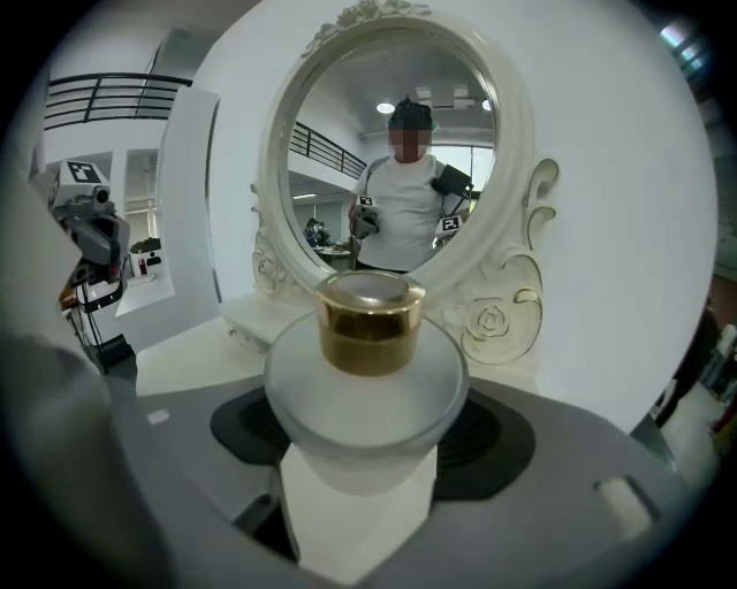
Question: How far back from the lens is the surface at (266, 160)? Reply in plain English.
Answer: The distance between the lens and the surface at (266, 160) is 345 mm.

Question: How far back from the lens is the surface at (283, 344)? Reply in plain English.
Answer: The distance between the lens and the surface at (283, 344) is 93 mm.

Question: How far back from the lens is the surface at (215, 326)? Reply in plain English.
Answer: The distance between the lens and the surface at (215, 326) is 470 mm.

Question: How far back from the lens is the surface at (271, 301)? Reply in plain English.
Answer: The distance between the lens and the surface at (271, 301) is 464 mm.

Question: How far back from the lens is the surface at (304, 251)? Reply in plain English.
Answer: The distance between the lens and the surface at (304, 251) is 392 mm.

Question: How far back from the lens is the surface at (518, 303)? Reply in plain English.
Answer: The distance between the lens and the surface at (518, 303) is 204 mm.

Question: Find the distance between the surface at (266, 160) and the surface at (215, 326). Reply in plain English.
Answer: The actual distance between the surface at (266, 160) and the surface at (215, 326) is close to 536 mm.

